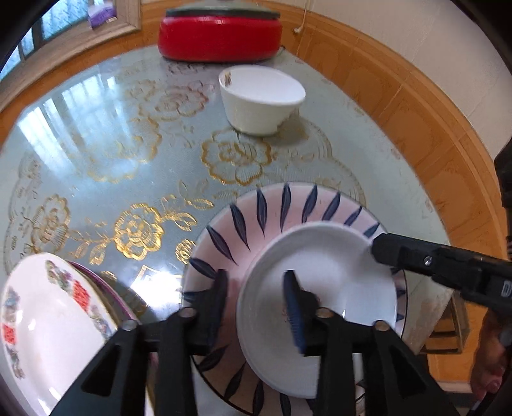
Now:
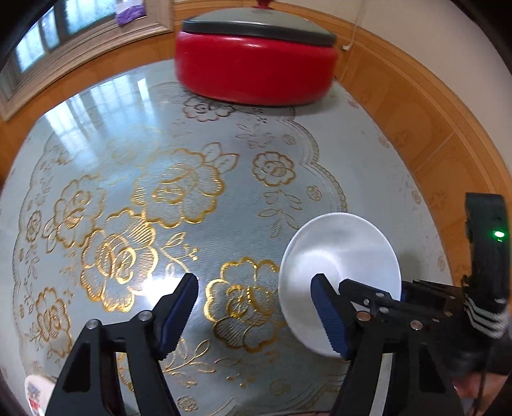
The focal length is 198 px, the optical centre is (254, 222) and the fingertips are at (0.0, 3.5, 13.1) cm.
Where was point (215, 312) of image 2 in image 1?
[209, 159]
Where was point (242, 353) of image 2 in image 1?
[236, 187]
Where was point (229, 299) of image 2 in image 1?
[220, 149]
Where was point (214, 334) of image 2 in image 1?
[210, 174]
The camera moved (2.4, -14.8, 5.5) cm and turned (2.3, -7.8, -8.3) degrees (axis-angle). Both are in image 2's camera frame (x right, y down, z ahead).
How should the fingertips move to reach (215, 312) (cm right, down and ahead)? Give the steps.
Same point in image 1: (209, 159)
Lens distortion: too large to triangulate
Estimated depth ≈ 16.4 cm
Right of the camera ≈ -3.6 cm
Down from the camera ≈ 8.1 cm
From the fingertips = (right, down, depth) - fingertips = (-3.6, 8.1, 16.4) - (0.0, 3.5, 13.1) = (-3.6, 4.6, 3.3) cm
Between the fingers? no
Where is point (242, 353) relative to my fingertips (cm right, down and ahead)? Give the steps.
Same point in image 1: (236, 187)
Lens distortion: too large to triangulate
Estimated depth ≈ 15.0 cm
Right of the camera ≈ -1.1 cm
Down from the camera ≈ 11.9 cm
From the fingertips = (right, down, depth) - fingertips = (-1.1, 11.9, 15.0) - (0.0, 3.5, 13.1) = (-1.1, 8.4, 1.9) cm
Between the fingers? no
